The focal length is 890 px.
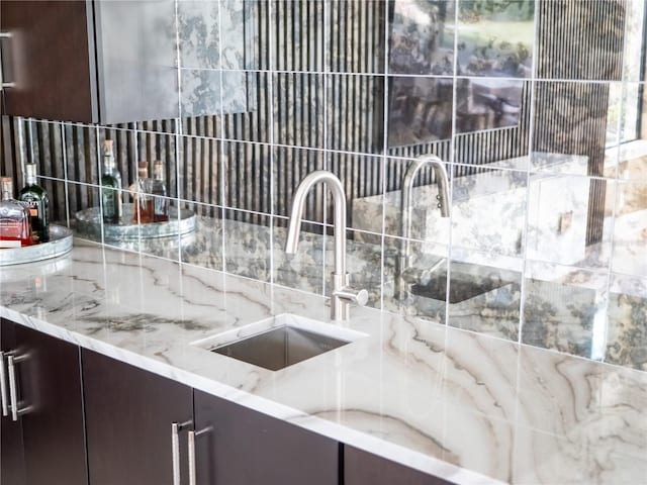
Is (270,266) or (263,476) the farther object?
(270,266)

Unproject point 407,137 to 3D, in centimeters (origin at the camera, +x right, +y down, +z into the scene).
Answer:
(19, -24, 200)

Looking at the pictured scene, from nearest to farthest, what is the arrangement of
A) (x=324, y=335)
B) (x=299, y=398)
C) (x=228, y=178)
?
(x=299, y=398)
(x=324, y=335)
(x=228, y=178)

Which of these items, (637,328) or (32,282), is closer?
(637,328)

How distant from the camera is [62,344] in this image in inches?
80.7

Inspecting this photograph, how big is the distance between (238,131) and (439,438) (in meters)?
1.22

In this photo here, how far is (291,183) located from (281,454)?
878 millimetres

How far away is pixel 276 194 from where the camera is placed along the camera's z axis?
2342 mm

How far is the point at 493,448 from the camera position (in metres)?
1.41

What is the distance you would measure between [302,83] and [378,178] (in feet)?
1.09

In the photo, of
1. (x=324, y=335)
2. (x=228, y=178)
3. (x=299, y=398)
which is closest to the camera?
(x=299, y=398)

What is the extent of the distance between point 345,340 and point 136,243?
0.99m

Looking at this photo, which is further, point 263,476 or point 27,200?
point 27,200

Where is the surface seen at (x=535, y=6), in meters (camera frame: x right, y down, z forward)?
(0.41, -0.46, 1.74)

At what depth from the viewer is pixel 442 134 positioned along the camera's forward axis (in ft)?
6.38

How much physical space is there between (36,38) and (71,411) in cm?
106

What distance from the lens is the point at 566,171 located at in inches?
69.0

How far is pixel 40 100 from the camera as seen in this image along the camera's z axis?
2.51 meters

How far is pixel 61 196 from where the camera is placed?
9.85 feet

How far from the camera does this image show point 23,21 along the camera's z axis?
2.50 metres

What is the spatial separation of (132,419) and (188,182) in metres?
0.87

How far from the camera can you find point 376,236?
2105 mm

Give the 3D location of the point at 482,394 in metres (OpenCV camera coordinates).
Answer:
(0.29, 0.28, 1.62)
